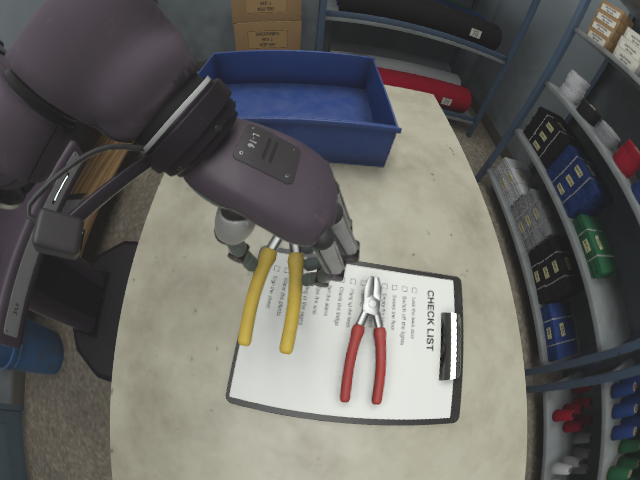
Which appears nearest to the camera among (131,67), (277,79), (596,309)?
(131,67)

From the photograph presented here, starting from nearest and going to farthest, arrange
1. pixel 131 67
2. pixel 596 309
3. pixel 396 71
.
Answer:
1. pixel 131 67
2. pixel 596 309
3. pixel 396 71

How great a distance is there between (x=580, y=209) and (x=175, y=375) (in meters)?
1.533

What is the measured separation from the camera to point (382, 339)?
32.1 cm

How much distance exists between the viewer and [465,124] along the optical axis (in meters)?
2.000

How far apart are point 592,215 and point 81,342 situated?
240.6cm

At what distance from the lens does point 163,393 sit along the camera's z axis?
0.899ft

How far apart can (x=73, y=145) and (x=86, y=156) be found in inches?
21.39

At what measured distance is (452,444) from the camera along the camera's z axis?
26.6 centimetres

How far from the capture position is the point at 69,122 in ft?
0.279

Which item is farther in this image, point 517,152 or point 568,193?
point 517,152

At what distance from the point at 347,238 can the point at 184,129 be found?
141 millimetres

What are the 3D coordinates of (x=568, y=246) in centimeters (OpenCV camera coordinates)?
(134.3, 3.5, 100.7)

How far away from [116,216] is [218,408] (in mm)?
1528

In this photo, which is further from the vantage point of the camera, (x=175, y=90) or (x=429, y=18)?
(x=429, y=18)

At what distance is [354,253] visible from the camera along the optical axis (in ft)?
0.742

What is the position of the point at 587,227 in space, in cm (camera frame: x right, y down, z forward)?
(122.4, -5.7, 78.8)

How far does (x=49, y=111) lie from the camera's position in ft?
0.224

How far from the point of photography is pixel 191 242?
1.260ft

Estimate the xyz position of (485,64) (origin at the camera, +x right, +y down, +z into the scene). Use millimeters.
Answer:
(1587, -1683, 1835)

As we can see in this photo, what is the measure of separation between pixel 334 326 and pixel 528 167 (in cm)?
198.3

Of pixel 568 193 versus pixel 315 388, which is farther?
pixel 568 193

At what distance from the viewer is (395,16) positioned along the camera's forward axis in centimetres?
116.4
